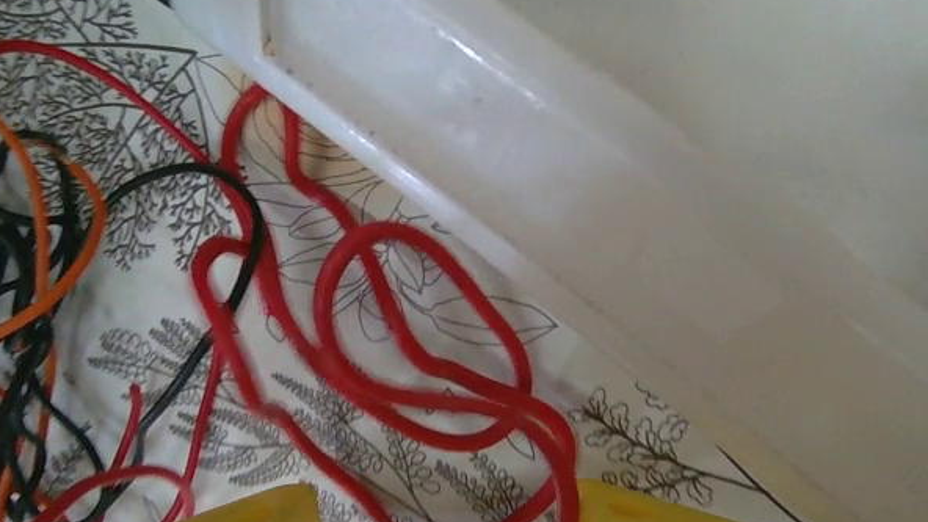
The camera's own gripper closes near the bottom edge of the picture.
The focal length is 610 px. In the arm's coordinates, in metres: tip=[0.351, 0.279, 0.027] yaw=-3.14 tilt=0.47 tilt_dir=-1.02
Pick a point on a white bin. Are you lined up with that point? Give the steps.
White bin: pixel (525, 80)
Spot straight below the gripper: (455, 480)
Offset right in the picture ≈ 0.017 m
Offset up in the picture ≈ 0.054 m
Picture right, in the arm's axes = (cos(yaw), sin(yaw)) = (cos(-3.14), sin(-3.14)) = (-1.000, -0.002)
Picture up, in the arm's axes = (-sin(yaw), cos(yaw)) = (0.002, -1.000)
Move = offset right · picture right + offset up · picture up = 0.017 · (-1.000, -0.002) + 0.054 · (0.002, -1.000) = (-0.017, -0.054) m
Target = tip + move = (0.351, 0.279) + (-0.017, -0.054) = (0.334, 0.225) m
Distance to move = √((-0.017)² + (-0.054)²) = 0.057 m
Lined up (within 0.02 m)? 0.057 ≥ 0.02, so no
